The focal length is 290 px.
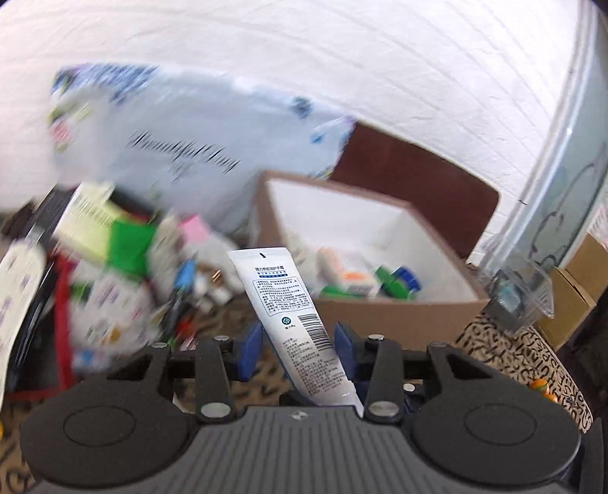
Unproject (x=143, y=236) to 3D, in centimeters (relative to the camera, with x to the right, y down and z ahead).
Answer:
(-18.5, -1.3, 29.3)

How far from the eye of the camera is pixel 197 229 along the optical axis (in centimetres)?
42.8

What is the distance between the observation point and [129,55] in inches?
11.17

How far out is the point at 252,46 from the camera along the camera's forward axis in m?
0.34

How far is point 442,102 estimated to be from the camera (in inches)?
18.66

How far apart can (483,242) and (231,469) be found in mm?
940

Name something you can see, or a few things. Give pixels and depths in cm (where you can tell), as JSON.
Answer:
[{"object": "clear plastic case", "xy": [522, 293]}, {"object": "white cream tube", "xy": [291, 316], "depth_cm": 14.9}, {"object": "brown cardboard box", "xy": [380, 243], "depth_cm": 58.0}]

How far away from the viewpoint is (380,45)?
382 mm

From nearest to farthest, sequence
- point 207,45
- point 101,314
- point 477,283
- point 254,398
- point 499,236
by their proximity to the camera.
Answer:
point 101,314 → point 254,398 → point 207,45 → point 477,283 → point 499,236

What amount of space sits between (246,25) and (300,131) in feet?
0.63

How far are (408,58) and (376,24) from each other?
88 mm

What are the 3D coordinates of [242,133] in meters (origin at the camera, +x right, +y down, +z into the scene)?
(-0.089, -0.167, 0.389)

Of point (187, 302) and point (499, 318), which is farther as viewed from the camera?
point (499, 318)

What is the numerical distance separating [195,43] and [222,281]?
1.130ft

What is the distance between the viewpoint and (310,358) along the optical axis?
13.8 centimetres

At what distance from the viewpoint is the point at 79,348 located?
193 millimetres

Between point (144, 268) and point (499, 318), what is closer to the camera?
point (144, 268)

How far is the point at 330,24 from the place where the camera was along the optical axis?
1.129 feet
